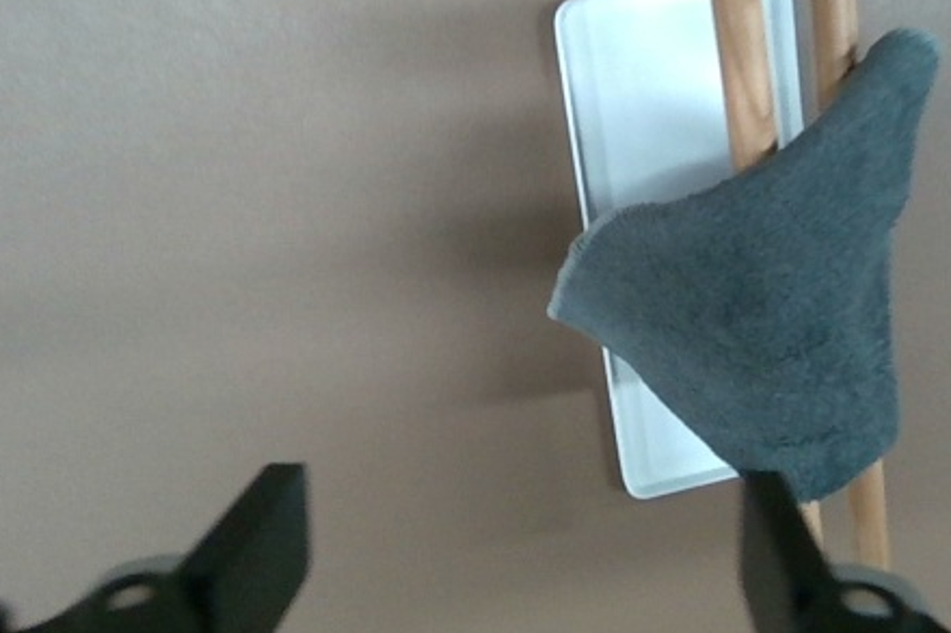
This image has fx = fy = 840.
Prompt: How far in front of the end effector tip, along its axis, is the grey towel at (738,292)?
Response: 0.099 m.

Prompt: Is the grey towel leftward or rightward of the gripper?
Response: Right.

